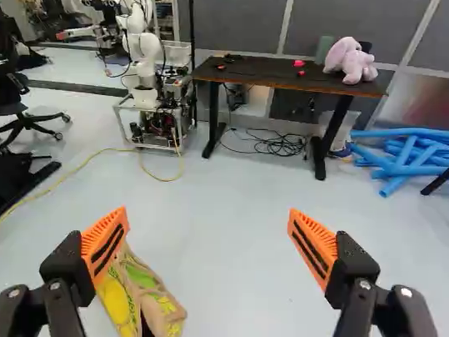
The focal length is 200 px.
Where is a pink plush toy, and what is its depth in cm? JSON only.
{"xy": [346, 57], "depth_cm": 106.9}
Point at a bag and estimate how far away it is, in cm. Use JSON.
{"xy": [147, 317], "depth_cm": 58.1}
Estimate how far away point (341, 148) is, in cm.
152.3
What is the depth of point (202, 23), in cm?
149.0
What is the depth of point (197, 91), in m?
1.810
